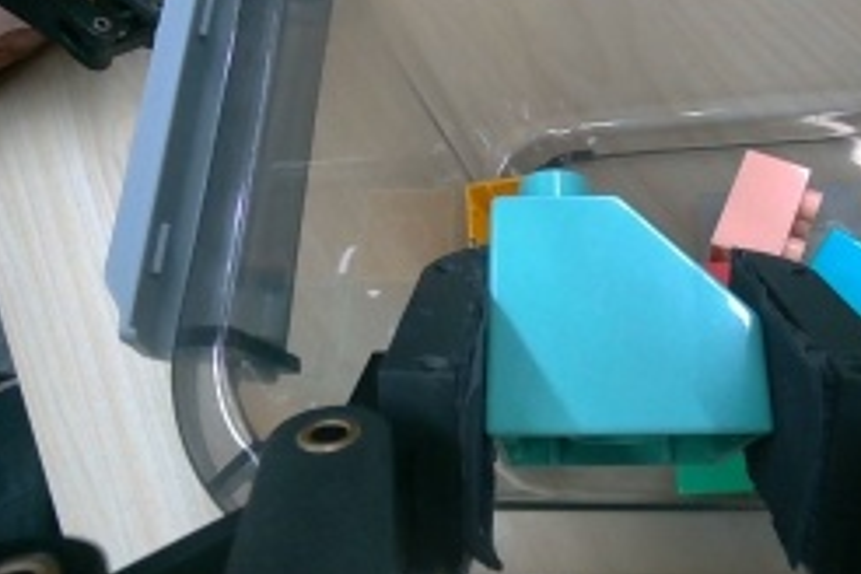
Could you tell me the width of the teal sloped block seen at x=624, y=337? approx. 3.1 centimetres
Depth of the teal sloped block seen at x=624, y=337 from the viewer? approx. 9.0 centimetres
